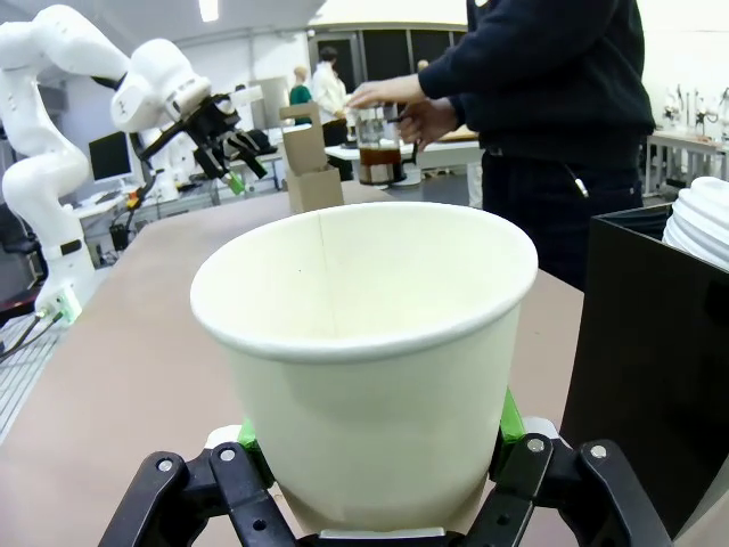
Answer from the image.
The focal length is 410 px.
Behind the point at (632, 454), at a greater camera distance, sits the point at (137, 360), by 210 mm.
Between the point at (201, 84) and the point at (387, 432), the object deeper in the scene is the point at (201, 84).
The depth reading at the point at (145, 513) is 77 mm.
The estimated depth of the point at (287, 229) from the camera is 135 mm.
